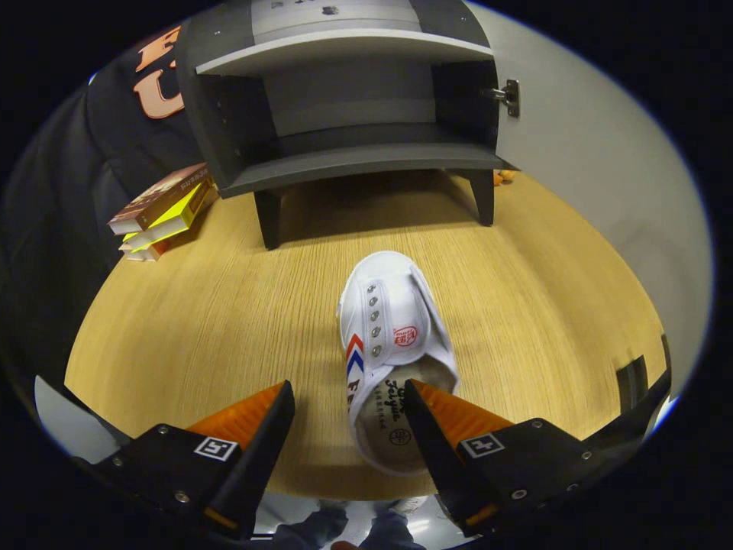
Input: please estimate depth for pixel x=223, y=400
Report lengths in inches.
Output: 6.9 inches
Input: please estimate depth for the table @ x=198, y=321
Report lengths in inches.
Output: 9.4 inches
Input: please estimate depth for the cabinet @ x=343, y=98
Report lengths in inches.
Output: 14.7 inches
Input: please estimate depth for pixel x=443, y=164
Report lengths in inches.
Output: 9.7 inches
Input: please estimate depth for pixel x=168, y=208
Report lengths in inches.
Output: 13.5 inches
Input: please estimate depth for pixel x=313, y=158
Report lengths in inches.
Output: 10.4 inches
